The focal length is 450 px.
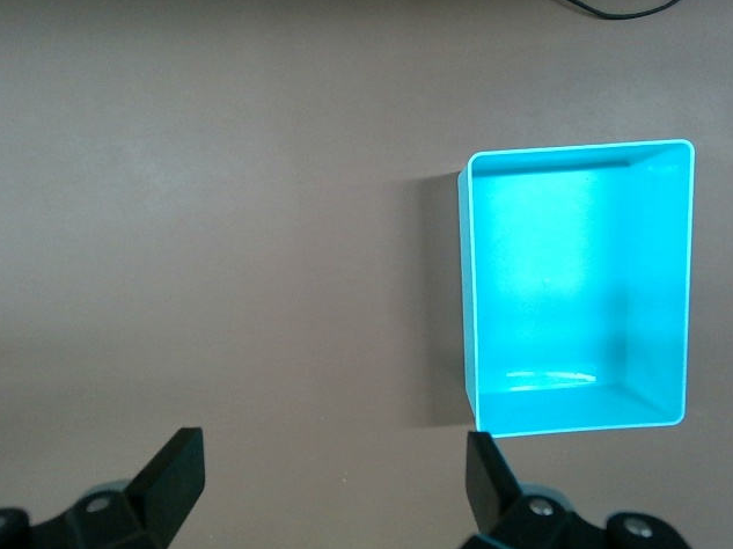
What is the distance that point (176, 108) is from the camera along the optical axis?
559 mm

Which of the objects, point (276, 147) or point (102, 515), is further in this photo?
point (276, 147)

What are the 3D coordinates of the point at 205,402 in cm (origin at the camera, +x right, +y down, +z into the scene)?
(-22.1, 17.6, 61.4)

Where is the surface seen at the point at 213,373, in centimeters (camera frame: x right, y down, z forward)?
(-20.8, 13.5, 60.8)

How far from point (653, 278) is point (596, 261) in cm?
6.9

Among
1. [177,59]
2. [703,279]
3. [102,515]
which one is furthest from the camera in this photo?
[703,279]

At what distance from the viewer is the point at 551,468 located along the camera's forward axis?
2.062 ft

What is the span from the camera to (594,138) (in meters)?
0.56

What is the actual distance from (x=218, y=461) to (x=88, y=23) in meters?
0.59

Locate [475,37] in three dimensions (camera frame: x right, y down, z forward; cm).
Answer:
(13.4, -29.2, 54.8)

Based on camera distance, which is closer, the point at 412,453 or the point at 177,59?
the point at 177,59

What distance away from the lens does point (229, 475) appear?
2.066 ft

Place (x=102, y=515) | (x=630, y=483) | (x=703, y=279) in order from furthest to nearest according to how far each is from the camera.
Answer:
(x=630, y=483) > (x=703, y=279) > (x=102, y=515)

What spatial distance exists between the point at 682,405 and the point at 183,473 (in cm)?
57.2

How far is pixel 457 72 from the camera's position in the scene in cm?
55.4

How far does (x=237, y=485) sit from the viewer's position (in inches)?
24.87

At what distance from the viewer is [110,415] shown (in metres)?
0.62

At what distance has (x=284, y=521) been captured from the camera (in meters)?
0.64

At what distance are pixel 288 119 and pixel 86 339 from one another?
0.40 metres

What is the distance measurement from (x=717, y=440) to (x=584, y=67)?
546 millimetres

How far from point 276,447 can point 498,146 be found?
1.650 feet

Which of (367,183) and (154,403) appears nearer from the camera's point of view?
(367,183)

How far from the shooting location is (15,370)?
0.61m
